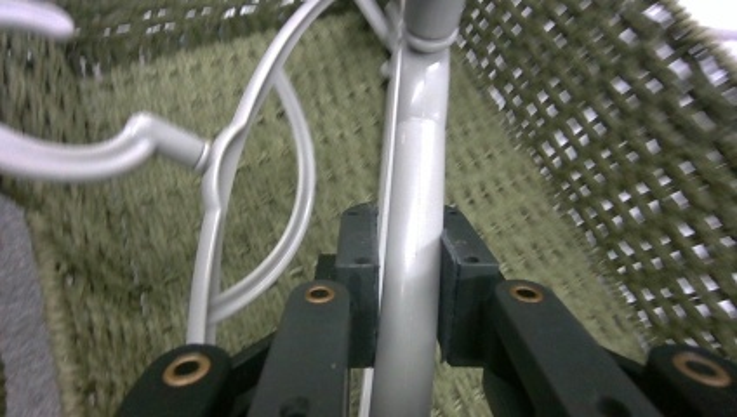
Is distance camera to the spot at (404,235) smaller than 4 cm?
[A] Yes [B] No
B
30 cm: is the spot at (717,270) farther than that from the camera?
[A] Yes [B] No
B
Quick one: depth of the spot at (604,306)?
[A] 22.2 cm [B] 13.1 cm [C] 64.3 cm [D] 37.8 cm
A
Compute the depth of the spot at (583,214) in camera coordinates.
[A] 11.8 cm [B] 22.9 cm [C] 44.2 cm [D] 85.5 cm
B
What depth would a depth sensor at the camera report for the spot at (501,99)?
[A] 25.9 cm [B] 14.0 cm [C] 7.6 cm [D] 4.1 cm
A
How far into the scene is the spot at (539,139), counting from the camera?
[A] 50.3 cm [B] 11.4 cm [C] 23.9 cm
C
